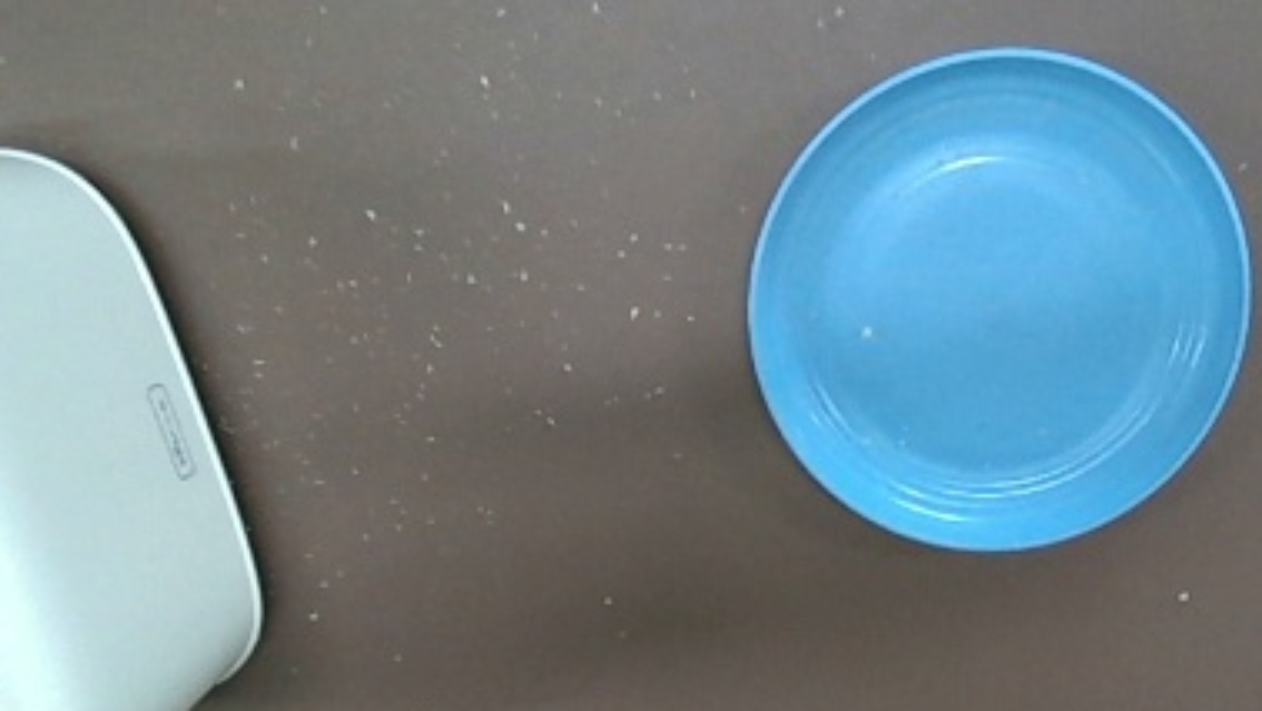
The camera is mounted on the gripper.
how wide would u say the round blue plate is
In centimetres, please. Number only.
20
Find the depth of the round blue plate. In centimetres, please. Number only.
52
